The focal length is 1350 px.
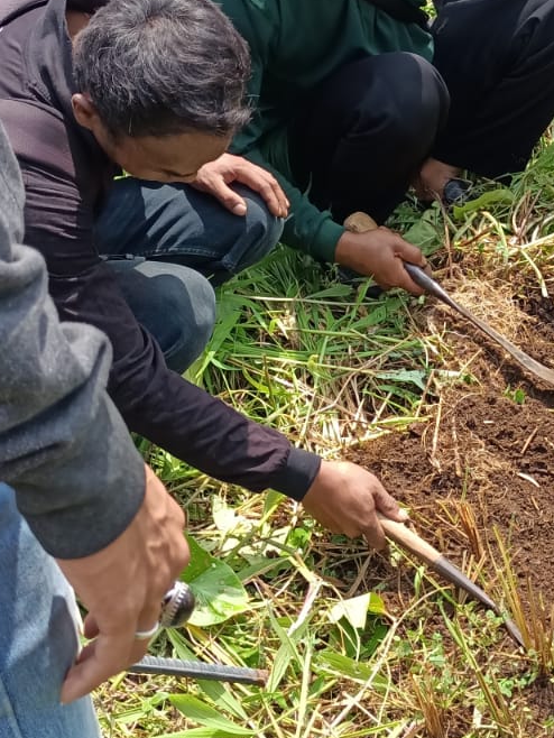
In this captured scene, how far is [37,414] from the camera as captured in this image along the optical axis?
0.89m

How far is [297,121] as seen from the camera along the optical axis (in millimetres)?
3025

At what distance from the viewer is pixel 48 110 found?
81.6 inches

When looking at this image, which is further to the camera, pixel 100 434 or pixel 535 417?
pixel 535 417

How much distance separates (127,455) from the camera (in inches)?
38.5

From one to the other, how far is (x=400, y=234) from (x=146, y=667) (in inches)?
55.7

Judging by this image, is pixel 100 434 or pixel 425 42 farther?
pixel 425 42

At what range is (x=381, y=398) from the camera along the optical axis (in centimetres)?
272

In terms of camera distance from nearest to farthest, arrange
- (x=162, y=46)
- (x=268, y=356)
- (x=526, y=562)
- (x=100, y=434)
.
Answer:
(x=100, y=434), (x=162, y=46), (x=526, y=562), (x=268, y=356)

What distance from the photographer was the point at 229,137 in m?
2.04

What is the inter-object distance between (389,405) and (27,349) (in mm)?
1884

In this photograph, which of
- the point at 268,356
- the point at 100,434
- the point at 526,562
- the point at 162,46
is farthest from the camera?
the point at 268,356

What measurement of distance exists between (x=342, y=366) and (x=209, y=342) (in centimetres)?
28

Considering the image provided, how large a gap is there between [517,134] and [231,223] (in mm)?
834

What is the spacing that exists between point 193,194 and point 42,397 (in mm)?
1869

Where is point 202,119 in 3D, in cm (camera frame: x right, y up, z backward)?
(-11, 36, -195)

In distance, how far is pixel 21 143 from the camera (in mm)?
2034

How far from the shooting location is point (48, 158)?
2.04 m

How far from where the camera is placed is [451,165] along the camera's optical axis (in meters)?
3.24

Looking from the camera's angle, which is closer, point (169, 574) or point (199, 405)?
point (169, 574)

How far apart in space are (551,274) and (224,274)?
72 cm

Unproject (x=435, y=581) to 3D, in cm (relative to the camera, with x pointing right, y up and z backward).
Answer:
(27, -36, -228)

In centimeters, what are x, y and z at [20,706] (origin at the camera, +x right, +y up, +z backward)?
(-19, -25, -103)
